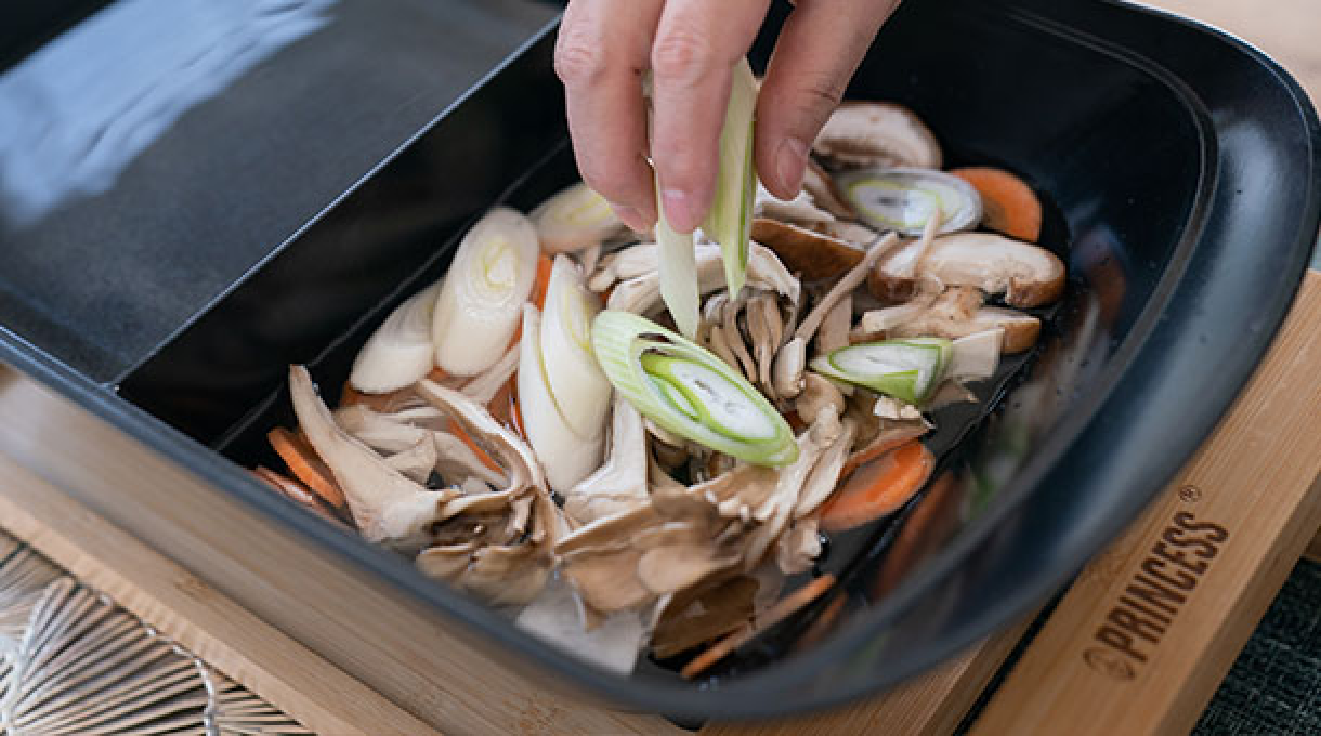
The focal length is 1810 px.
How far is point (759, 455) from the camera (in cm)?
41.0
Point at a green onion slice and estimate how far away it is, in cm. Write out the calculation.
Location: (735, 180)
Endpoints: (730, 297), (743, 59)
Apparent size = sqrt((743 - 730)**2 + (297 - 59)**2) = 238 px
Real size ~ 5.4 cm
Depth = focal length * real size / apparent size = 1810 * 5.4 / 238 = 41.1 cm
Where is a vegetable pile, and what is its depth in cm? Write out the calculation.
Location: (678, 390)
Endpoints: (334, 520), (1036, 234)
Apparent size = sqrt((1036 - 334)**2 + (520 - 234)**2) = 758 px
Real size ~ 18.2 cm
Depth = focal length * real size / apparent size = 1810 * 18.2 / 758 = 43.5 cm
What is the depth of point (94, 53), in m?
0.54
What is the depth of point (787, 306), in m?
0.45
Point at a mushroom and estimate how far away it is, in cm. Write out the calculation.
Location: (973, 269)
Endpoints: (875, 267), (1064, 271)
Apparent size = sqrt((1064 - 875)**2 + (271 - 267)**2) = 189 px
Real size ~ 4.8 cm
Depth = focal length * real size / apparent size = 1810 * 4.8 / 189 = 46.0 cm
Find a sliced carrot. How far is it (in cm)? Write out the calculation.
Location: (759, 626)
Endpoints: (681, 674), (832, 576)
Apparent size = sqrt((832 - 681)**2 + (674 - 576)**2) = 180 px
Real size ~ 3.9 cm
Depth = focal length * real size / apparent size = 1810 * 3.9 / 180 = 39.2 cm
